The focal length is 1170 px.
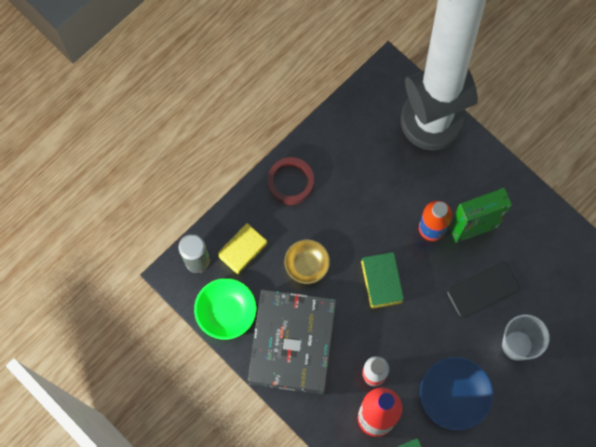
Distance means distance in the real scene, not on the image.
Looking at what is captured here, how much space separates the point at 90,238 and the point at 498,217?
144.7 centimetres

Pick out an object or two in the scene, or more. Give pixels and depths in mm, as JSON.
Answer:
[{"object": "bowl", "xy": [224, 308], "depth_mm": 2479}]

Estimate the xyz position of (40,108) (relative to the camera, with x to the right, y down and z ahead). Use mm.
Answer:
(-779, -348, 3554)

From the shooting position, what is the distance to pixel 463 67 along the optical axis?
7.333 feet

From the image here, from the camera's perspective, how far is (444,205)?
2.388 meters

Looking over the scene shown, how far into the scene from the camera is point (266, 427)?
330.0 cm

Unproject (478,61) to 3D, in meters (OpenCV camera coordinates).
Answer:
(0.550, -0.493, 3.586)

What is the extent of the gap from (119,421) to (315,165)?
3.756 feet

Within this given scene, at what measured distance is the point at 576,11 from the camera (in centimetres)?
362.7

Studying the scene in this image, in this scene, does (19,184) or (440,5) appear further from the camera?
(19,184)

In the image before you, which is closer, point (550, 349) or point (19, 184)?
point (550, 349)

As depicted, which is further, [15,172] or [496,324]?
[15,172]

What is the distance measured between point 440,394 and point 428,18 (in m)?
1.554

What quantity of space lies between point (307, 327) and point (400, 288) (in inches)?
8.46

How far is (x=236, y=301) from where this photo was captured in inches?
97.77

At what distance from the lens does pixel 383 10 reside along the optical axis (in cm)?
363.2

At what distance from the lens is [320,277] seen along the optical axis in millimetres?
2471

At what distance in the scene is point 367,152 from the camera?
257.3 centimetres
